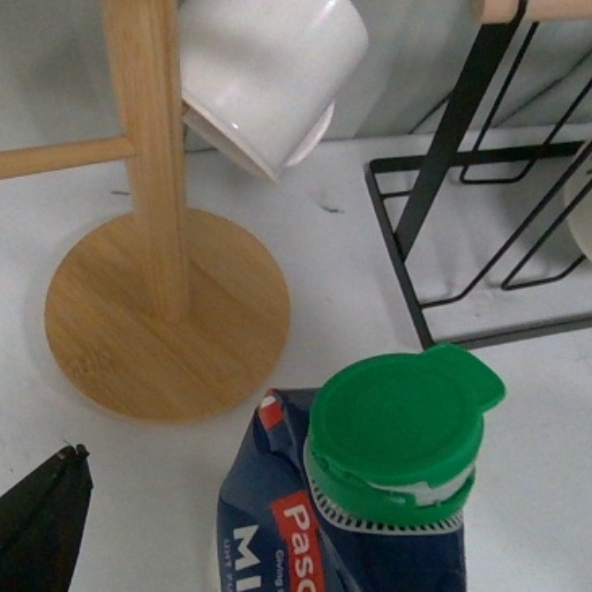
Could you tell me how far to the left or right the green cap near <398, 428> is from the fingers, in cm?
From here, 1 centimetre right.
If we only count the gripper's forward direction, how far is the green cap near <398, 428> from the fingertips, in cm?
Something like 1 centimetre.
